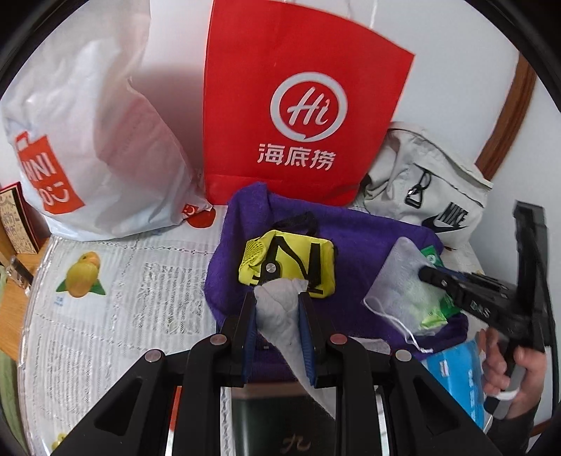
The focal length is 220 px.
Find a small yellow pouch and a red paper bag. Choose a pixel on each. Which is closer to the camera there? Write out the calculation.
Small yellow pouch: pixel (291, 260), depth ≈ 23.8 cm
Red paper bag: pixel (298, 105), depth ≈ 19.4 cm
Comparison: 19.4 < 23.8
Closer: red paper bag
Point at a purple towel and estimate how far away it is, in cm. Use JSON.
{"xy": [358, 239], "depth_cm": 30.4}
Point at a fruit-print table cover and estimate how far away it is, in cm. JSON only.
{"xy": [123, 298], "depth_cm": 18.8}
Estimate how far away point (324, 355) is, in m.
0.072
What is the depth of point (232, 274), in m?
0.209
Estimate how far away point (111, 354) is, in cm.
14.9
